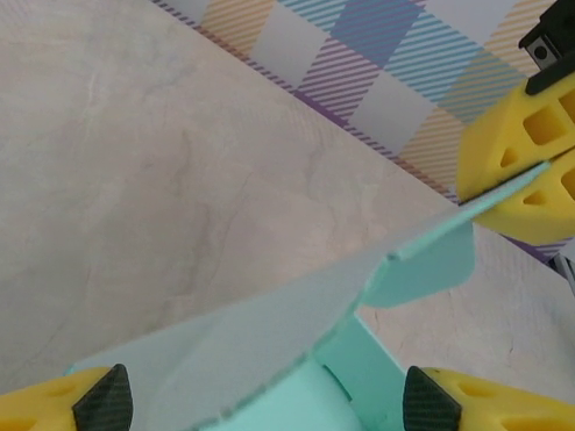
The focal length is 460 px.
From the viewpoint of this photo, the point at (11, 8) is 40.6 cm away.
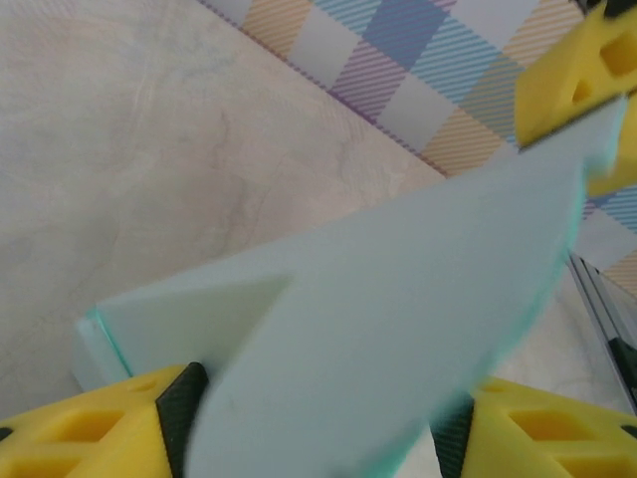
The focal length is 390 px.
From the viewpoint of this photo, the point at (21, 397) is 13.5 cm away.
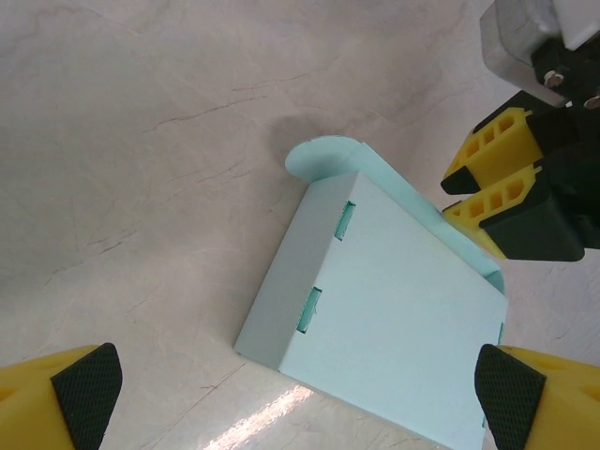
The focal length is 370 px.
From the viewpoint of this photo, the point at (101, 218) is 15.5 cm away.
